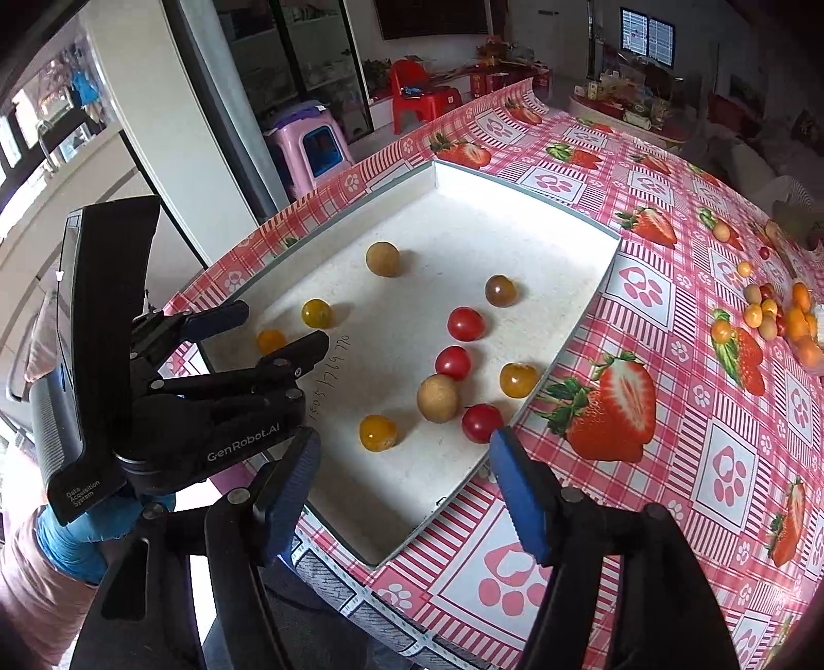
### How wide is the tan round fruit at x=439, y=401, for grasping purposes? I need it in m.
Around 0.023 meters across.

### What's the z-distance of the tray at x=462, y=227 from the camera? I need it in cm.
Maybe 27.2 centimeters.

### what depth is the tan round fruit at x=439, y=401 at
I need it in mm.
Looks like 165 millimeters.

